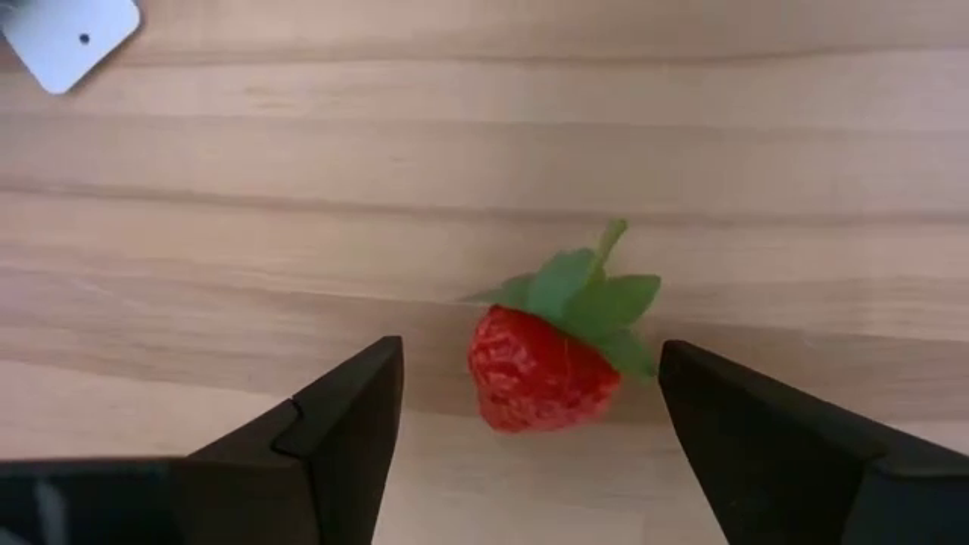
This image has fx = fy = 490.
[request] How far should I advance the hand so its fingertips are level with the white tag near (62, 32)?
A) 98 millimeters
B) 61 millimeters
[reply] B
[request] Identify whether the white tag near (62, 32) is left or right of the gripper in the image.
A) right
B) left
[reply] B
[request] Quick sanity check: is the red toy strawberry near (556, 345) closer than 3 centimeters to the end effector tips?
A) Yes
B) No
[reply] A
